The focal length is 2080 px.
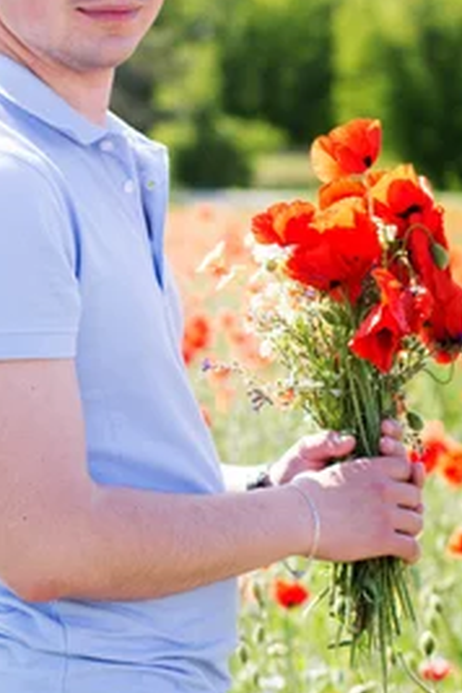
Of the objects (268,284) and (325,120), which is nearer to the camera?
(268,284)

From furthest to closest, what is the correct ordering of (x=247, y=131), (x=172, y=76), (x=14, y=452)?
(x=247, y=131)
(x=172, y=76)
(x=14, y=452)

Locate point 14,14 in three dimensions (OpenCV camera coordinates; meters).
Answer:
(-0.24, -0.37, 2.33)

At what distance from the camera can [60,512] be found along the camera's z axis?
6.91 feet

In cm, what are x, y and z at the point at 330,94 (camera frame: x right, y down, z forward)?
(305, -770, 6438)

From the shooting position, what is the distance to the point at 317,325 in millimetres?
2510

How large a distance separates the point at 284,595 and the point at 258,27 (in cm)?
6238

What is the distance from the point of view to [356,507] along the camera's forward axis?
2.34 metres

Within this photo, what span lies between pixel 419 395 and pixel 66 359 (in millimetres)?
7283

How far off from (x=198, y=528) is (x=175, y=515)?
0.03 meters

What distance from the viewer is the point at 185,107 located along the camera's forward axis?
46959 millimetres

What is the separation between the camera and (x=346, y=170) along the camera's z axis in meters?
2.55

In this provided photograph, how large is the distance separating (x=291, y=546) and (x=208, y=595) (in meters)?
0.15

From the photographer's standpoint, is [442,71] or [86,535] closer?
[86,535]

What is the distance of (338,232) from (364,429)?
24 centimetres

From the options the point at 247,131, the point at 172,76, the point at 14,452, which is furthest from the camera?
the point at 247,131

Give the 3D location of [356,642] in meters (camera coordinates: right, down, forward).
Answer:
(0.16, 0.37, 2.60)

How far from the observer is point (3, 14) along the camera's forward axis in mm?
2340

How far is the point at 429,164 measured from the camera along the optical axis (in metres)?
52.6

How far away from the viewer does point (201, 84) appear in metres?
54.7

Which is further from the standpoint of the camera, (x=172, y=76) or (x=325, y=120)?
(x=325, y=120)

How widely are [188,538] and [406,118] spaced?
51.7 meters

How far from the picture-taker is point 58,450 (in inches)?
82.4
